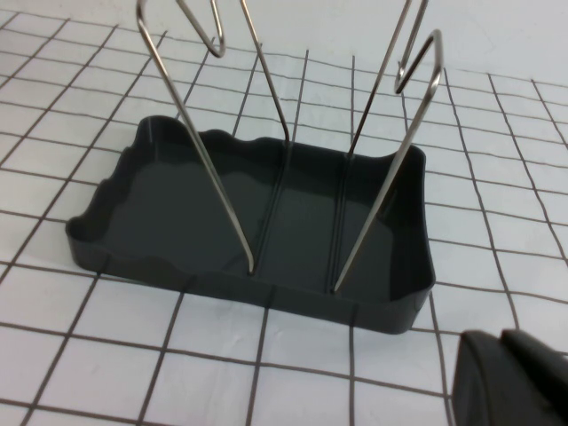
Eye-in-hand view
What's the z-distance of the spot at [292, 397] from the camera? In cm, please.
29.0 cm
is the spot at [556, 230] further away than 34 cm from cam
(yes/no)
yes
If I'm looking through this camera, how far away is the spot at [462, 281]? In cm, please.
37.3 cm
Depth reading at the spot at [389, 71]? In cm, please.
58.4 cm
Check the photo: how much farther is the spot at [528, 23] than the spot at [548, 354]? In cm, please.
47.7 cm
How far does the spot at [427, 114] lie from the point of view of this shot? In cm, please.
53.6 cm
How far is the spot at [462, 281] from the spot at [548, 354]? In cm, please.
28.1 cm
